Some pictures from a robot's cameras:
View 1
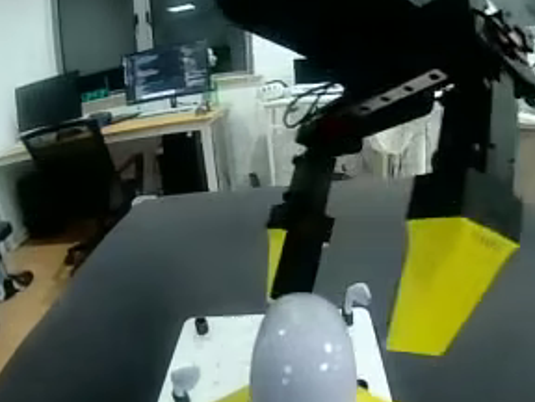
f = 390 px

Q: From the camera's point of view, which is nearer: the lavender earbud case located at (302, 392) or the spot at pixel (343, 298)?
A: lavender earbud case located at (302, 392)
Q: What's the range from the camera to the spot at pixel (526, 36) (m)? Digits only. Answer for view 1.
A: 0.09
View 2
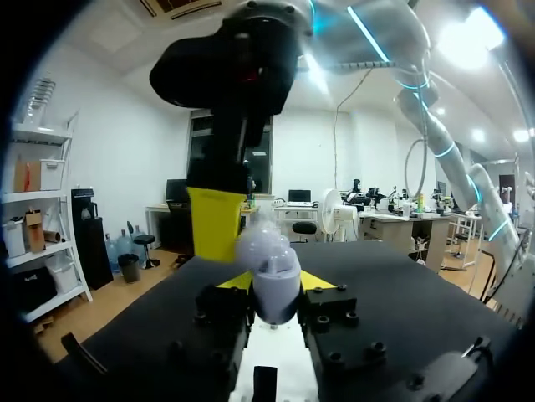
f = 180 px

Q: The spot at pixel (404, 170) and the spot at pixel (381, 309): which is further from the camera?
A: spot at pixel (404, 170)
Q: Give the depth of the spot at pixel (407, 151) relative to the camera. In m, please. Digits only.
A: 2.55
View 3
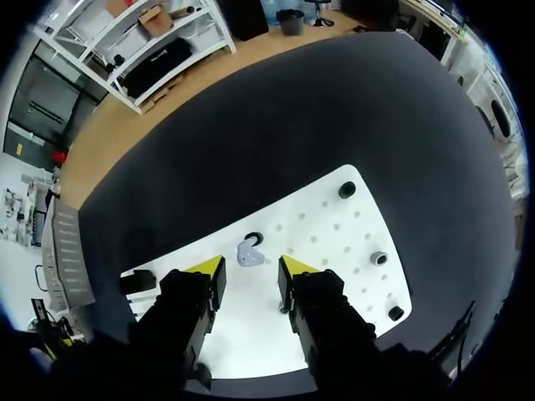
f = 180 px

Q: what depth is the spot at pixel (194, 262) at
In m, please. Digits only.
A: 0.15
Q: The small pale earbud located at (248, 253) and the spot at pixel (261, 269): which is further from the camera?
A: spot at pixel (261, 269)
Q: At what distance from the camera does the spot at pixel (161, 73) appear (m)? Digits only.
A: 1.24
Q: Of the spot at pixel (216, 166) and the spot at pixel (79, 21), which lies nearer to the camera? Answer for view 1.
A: spot at pixel (216, 166)
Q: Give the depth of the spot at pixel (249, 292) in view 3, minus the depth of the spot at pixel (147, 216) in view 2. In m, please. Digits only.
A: -2.14
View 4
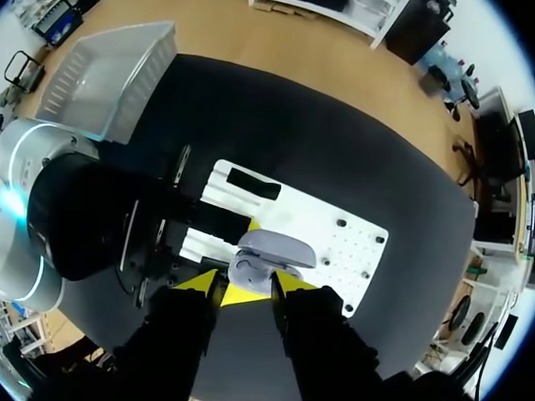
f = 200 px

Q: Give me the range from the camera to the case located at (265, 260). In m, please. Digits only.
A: 0.12
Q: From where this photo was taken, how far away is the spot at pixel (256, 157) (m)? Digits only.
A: 0.28
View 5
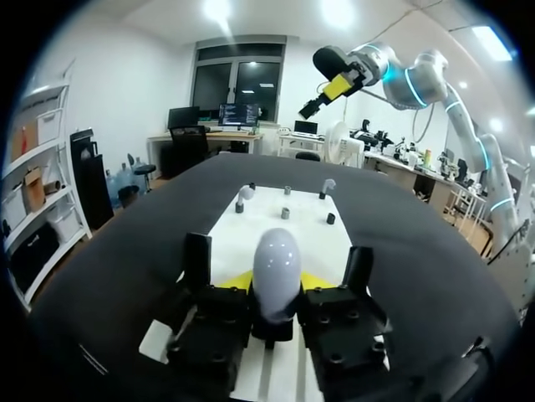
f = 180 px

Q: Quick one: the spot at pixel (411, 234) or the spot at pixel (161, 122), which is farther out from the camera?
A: spot at pixel (161, 122)
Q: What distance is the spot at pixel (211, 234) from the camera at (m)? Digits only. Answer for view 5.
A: 0.18
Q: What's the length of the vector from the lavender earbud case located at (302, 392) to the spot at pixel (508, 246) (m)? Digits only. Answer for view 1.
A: 0.06
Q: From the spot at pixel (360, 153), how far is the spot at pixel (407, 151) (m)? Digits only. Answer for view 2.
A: 1.08
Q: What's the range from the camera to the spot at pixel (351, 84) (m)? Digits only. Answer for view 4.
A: 1.14
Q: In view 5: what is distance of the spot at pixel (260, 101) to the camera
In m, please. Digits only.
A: 2.61
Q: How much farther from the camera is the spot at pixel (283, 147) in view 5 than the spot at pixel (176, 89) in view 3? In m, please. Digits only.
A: 1.11
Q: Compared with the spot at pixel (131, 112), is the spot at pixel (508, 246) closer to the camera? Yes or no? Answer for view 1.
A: Yes.
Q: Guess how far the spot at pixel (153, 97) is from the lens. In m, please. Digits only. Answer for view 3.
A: 1.40
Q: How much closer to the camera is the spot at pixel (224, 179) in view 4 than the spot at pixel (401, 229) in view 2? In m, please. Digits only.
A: 1.03
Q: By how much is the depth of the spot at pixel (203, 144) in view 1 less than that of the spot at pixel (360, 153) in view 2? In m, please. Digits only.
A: 0.39
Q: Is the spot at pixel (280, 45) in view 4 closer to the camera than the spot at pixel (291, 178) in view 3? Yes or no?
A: No.
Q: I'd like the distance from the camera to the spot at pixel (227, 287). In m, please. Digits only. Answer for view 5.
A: 0.08
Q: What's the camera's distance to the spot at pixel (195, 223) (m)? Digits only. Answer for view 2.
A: 0.08
